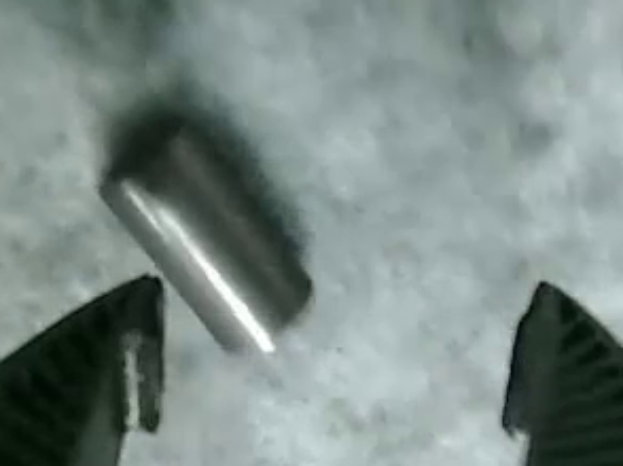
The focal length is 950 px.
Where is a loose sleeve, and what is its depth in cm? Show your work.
Location: (204, 234)
Endpoints: (129, 123), (291, 325)
Span in the image = sqrt((291 - 129)**2 + (325 - 123)**2) = 259 px
Actual span ~ 3.9 cm
Distance from the camera = focal length * actual span / span in the image = 950 * 3.9 / 259 = 14.3 cm
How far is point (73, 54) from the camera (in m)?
0.14
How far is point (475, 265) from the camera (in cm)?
15.5
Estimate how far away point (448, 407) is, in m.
0.16
